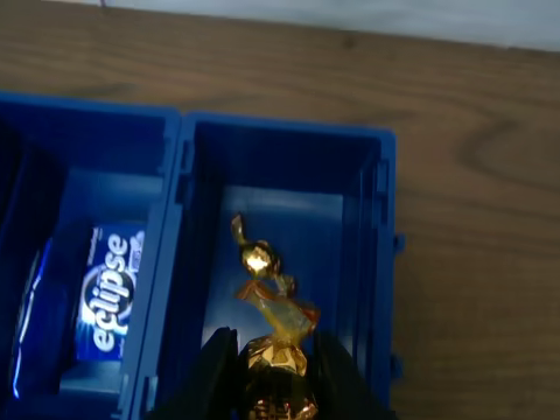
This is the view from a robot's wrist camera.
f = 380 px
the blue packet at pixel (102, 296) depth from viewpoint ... 0.203 m
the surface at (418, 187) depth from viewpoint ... 0.261 m
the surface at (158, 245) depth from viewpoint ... 0.160 m
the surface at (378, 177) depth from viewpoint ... 0.173 m
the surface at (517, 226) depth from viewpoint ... 0.257 m
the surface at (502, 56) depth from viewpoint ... 0.293 m
